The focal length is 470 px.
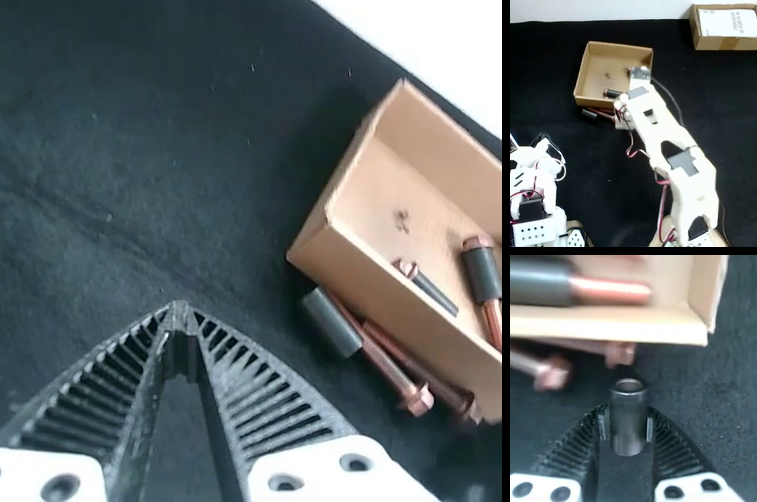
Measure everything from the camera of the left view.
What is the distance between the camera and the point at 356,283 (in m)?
0.23

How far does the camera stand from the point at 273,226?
0.24 m

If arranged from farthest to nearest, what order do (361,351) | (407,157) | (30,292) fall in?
(407,157) > (361,351) > (30,292)

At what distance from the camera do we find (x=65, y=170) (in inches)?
7.63

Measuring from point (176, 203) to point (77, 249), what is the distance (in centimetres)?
5.2

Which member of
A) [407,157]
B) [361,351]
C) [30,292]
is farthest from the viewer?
[407,157]

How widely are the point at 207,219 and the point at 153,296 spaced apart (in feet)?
0.16

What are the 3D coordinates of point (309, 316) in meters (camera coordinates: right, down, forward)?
(0.028, 0.031, 0.226)

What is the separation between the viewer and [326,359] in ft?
0.73

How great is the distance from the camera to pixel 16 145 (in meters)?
0.19

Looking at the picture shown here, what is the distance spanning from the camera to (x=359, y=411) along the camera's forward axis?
0.22m

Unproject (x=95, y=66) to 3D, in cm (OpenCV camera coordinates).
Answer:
(-7.5, -8.9, 22.5)

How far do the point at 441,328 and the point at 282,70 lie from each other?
0.18m

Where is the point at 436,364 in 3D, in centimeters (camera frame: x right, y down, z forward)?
(9.3, 5.7, 24.7)

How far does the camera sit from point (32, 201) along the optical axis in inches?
7.12

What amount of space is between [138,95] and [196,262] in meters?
0.09

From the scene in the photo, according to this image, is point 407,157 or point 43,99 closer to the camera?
point 43,99

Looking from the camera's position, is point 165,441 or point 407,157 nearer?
point 165,441

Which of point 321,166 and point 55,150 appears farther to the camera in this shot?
point 321,166

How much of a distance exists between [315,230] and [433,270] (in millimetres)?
113

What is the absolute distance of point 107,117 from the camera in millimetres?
216

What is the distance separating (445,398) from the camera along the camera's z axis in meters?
0.25

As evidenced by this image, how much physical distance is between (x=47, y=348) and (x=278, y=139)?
0.567 feet
